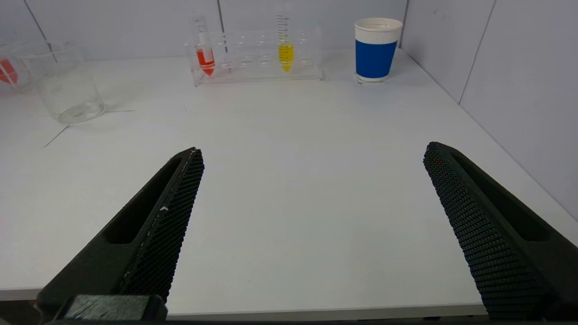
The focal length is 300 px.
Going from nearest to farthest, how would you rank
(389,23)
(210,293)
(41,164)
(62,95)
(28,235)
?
1. (210,293)
2. (28,235)
3. (41,164)
4. (62,95)
5. (389,23)

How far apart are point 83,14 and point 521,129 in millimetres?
811

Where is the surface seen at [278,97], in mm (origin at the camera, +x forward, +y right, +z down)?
(484, -21, -113)

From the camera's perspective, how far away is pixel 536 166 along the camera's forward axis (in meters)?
0.306

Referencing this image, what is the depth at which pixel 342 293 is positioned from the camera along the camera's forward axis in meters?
0.220

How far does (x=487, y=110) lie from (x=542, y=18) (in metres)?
0.116

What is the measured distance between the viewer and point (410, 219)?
10.76 inches

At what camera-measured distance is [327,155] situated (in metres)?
0.355

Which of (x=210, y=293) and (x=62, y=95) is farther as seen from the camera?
(x=62, y=95)

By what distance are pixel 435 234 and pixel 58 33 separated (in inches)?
32.70

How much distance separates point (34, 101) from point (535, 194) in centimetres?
74.3

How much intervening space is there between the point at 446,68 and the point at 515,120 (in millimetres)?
179

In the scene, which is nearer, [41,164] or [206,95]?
[41,164]

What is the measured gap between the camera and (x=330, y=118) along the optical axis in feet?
1.401

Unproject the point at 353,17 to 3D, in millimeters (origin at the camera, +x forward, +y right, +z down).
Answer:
(633, 135, -323)

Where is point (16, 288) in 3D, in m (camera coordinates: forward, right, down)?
(0.232, -0.218, 0.097)

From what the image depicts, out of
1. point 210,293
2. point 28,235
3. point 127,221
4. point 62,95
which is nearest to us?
point 127,221

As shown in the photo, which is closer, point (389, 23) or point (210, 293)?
point (210, 293)

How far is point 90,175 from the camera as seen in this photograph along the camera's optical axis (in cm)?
34.4

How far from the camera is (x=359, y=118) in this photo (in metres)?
0.424

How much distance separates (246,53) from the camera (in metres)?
0.661

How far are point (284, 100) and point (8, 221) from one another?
365mm

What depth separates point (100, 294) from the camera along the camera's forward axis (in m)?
0.062
